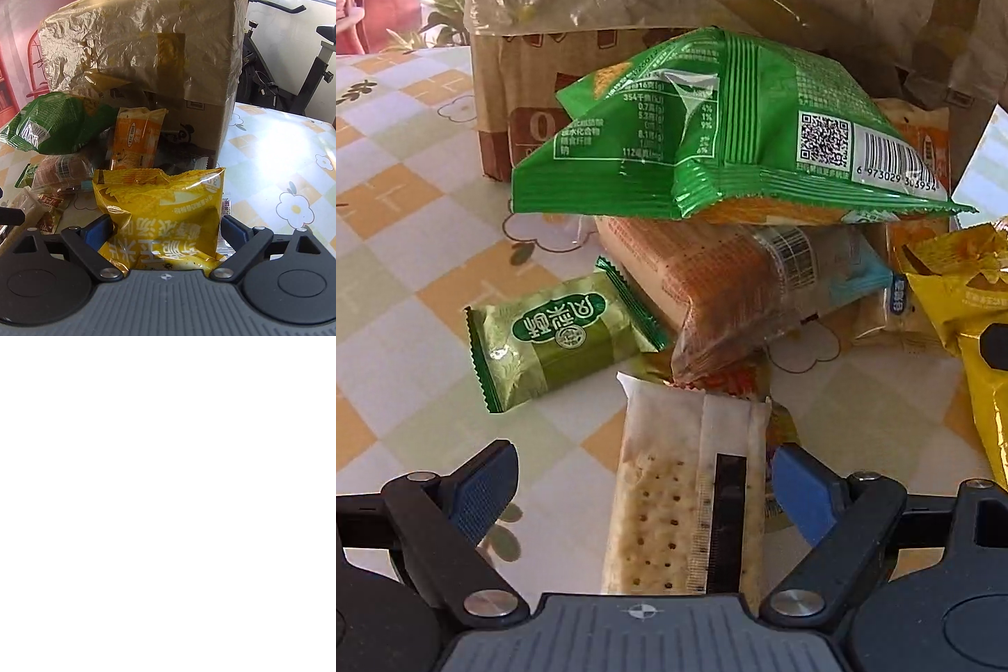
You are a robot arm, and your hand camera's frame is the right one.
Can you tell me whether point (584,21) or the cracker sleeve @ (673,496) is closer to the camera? the cracker sleeve @ (673,496)
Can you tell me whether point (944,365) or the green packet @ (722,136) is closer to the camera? the green packet @ (722,136)
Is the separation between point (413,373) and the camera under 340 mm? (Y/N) Y
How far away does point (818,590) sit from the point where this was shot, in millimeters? 64 mm
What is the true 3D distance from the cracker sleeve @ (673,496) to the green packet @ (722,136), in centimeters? 11.6 cm
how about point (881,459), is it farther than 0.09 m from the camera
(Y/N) Y
